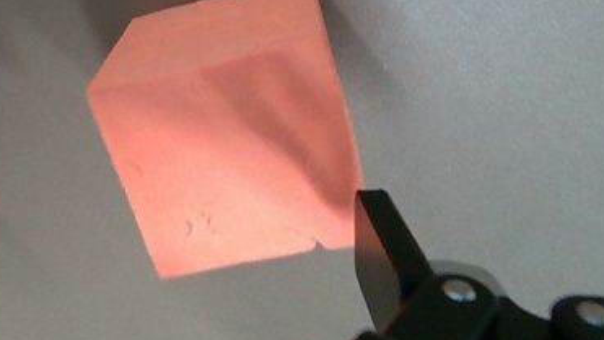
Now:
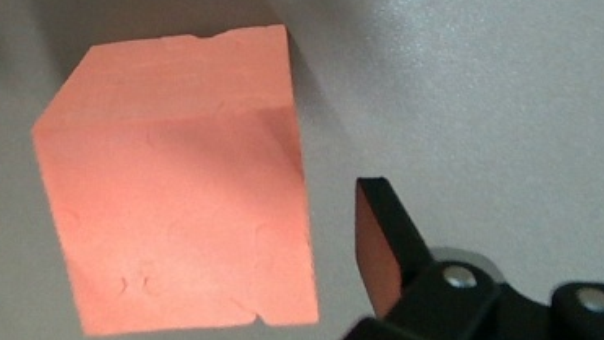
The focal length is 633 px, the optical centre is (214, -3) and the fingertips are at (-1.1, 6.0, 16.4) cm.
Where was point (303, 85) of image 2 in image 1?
[336, 26]
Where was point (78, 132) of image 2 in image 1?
[129, 88]
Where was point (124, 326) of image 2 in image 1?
[195, 264]
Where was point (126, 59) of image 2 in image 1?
[166, 24]
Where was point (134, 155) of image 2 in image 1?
[183, 103]
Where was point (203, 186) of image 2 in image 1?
[250, 119]
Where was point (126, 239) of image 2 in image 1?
[185, 183]
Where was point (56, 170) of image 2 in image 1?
[113, 125]
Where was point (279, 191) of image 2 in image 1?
[321, 120]
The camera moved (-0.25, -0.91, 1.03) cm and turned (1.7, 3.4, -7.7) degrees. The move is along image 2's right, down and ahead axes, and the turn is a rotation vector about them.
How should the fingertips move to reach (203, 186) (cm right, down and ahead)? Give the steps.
Match in image 1: (250, 119)
Lens distortion: small
With the camera's turn undone = (250, 119) rotated by (-1.7, -3.4, 7.7) degrees = (195, 140)
Disparity in y = 140 - 186 = -46 px
Pixels from centre = 140 - (-3) = 143 px
Depth = (focal length * move down - pixels from centre * move ahead) / disparity = (633 * (-0.91) - 143 * 1.03) / (-46) = (-576.03 - 147.29) / (-46) = -723.32 / (-46) = 15.7 cm
Right of the camera = (x - centre x) * depth / focal length = (203 - 214) * 15.7 / 633 = -0.3 cm
Down from the camera = (y - centre y) * depth / focal length = (186 - (-3)) * 15.7 / 633 = 4.7 cm
Offset = (right, down, depth) - fingertips = (-0.3, 4.7, 15.7) - (-1.1, 6.0, 16.4) = (0.8, -1.3, -0.7) cm
If I closed now, would that point be between the fingertips? maybe
